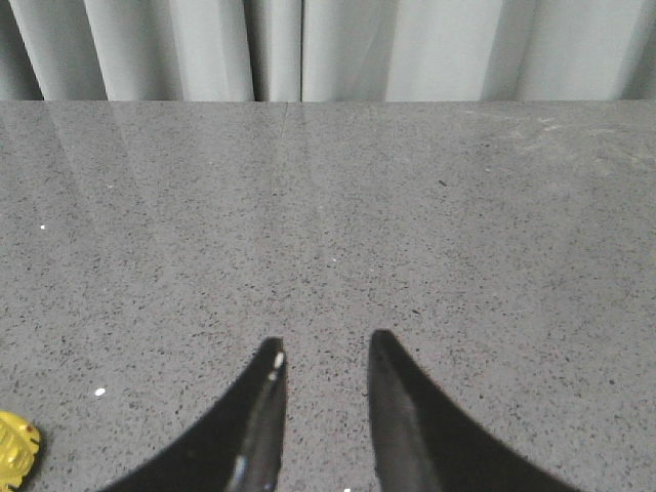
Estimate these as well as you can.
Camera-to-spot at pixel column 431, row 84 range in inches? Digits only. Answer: 25.4
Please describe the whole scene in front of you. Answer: A grey, speckled surface fills most of the view, with pale vertical folds or panels behind its far edge. Part of a shiny yellow object is cut off at the lower left. My two dark gripper fingers reach in, out of focus, from the bottom of the view with nothing visible between them.
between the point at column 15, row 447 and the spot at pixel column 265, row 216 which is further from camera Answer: spot at pixel column 265, row 216
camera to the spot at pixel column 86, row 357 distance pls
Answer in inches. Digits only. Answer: 13.0
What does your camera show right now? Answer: My camera shows a mostly empty speckled grey surface, with my dark, blurry gripper fingers at the bottom and part of a yellow object in the lower left corner.
